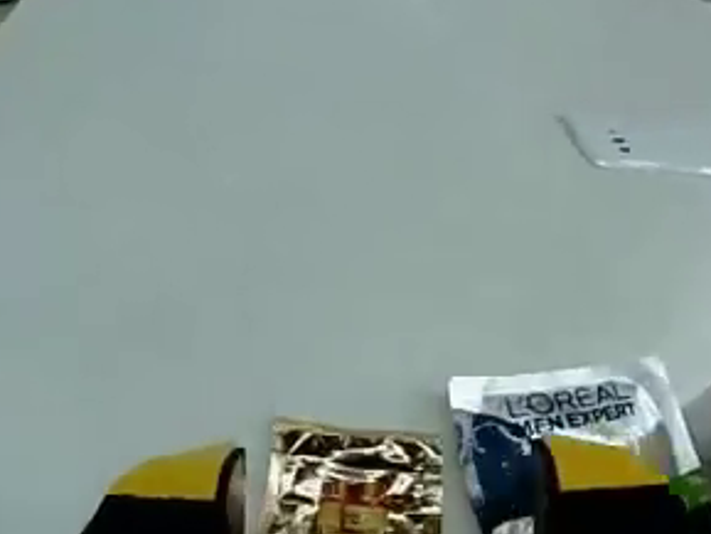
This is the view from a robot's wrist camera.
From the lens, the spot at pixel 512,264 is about 25.6 cm away.
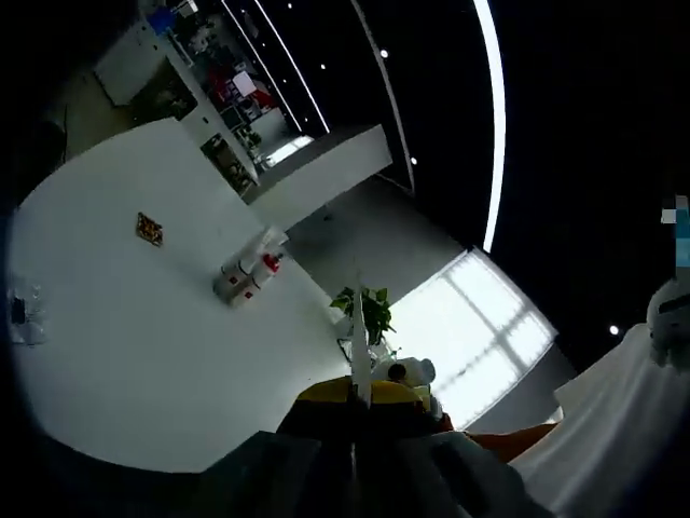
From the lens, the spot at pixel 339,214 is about 367.7 cm away.
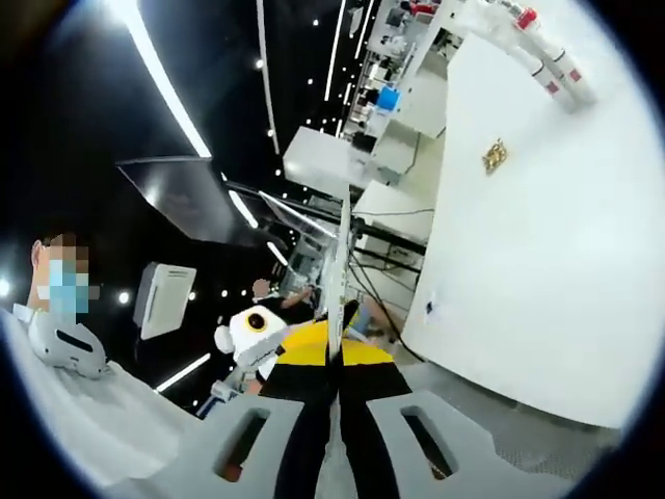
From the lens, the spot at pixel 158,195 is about 51.4 cm away.
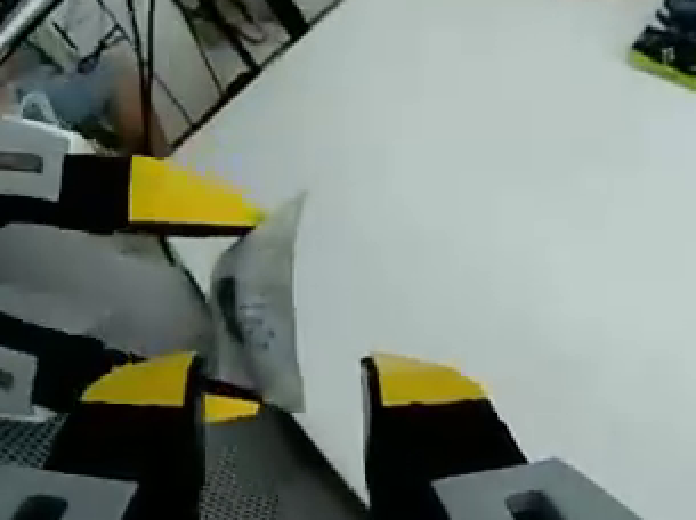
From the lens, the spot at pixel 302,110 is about 35.2 cm away.
